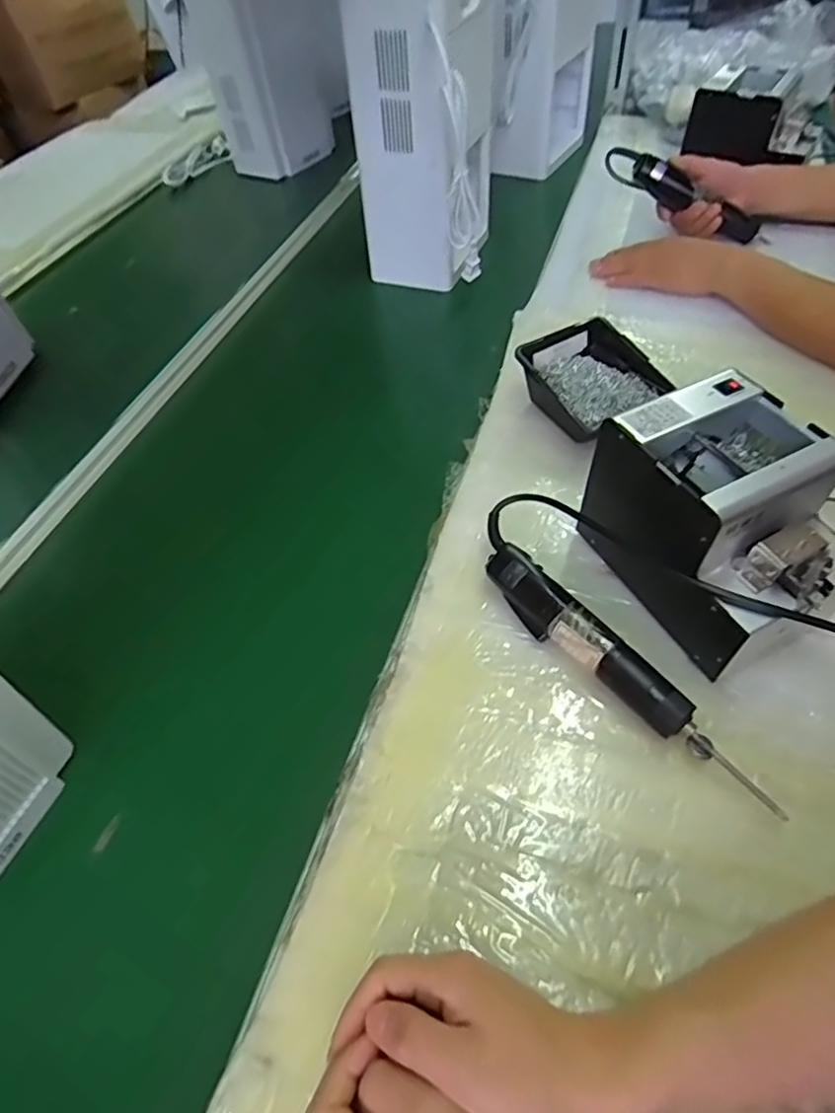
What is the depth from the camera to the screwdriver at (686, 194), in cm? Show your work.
Edge pixels: (628, 158), (752, 239)
Real size parallel to the image plane ~ 21.4 cm
Size in pixels = sqrt((752 - 628)**2 + (239 - 158)**2) = 148 px
Focal length ~ 610 px
Depth = focal length * real size / size in pixels = 610 * 21.4 / 148 = 88.2 cm
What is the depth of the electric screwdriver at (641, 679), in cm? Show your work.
Edge pixels: (488, 558), (783, 819)
Real size parallel to the image plane ~ 30.3 cm
Size in pixels = sqrt((783 - 488)**2 + (819 - 558)**2) = 394 px
Depth = focal length * real size / size in pixels = 610 * 30.3 / 394 = 46.9 cm
